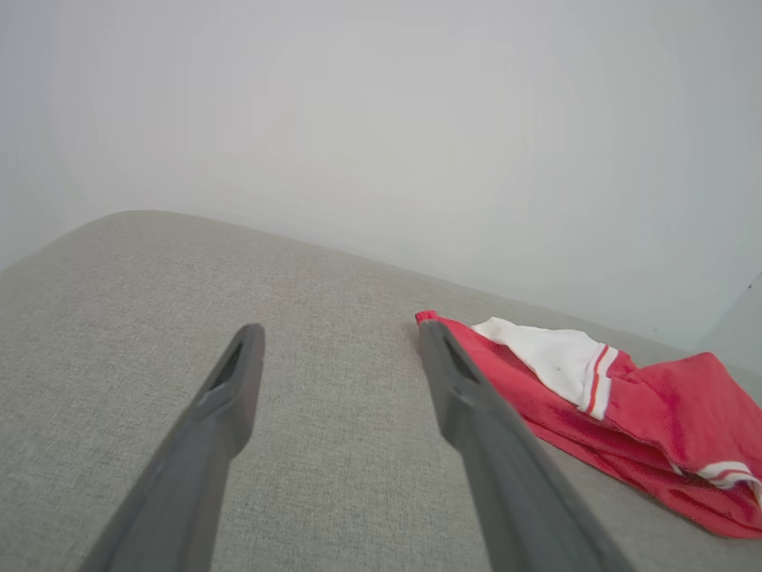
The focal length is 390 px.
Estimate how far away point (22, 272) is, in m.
0.326
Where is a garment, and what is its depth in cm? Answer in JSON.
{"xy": [661, 422], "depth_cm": 26.2}
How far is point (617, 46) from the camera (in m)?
0.516
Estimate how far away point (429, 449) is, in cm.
25.8
